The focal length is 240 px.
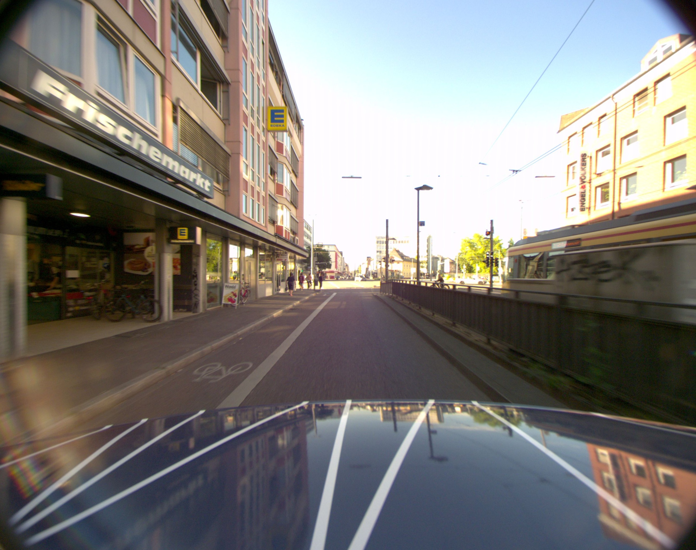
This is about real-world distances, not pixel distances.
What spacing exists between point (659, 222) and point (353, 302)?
11.3m

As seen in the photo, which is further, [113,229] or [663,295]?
[113,229]

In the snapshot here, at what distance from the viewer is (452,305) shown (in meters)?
5.42

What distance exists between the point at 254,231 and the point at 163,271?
4.21 meters

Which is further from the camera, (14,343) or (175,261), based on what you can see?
(175,261)

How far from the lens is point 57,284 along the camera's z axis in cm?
794

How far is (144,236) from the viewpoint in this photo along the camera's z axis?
8600 millimetres

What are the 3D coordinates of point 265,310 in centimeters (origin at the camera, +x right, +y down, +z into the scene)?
(-371, 146, 1080)

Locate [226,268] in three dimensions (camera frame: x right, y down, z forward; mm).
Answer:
(-5238, -402, 10393)

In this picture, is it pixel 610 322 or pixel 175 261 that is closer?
pixel 610 322

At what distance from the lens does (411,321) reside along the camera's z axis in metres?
7.76

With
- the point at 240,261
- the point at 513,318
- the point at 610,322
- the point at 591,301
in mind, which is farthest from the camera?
the point at 240,261

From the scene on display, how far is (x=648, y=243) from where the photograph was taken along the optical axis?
6.55 m

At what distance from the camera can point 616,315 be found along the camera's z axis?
2171 mm

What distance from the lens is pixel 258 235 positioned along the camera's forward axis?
11130 millimetres

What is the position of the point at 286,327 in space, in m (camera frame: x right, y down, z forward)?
(-2.06, 1.62, 8.00)

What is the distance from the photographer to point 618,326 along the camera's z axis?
2037mm

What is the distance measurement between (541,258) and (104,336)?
1689 centimetres

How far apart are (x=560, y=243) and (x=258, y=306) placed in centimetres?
1319

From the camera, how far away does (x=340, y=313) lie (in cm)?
1041

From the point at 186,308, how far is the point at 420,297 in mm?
8130

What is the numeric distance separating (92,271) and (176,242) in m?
4.59

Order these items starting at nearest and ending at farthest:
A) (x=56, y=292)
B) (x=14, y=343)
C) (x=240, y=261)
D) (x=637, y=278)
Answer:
(x=637, y=278) < (x=14, y=343) < (x=56, y=292) < (x=240, y=261)
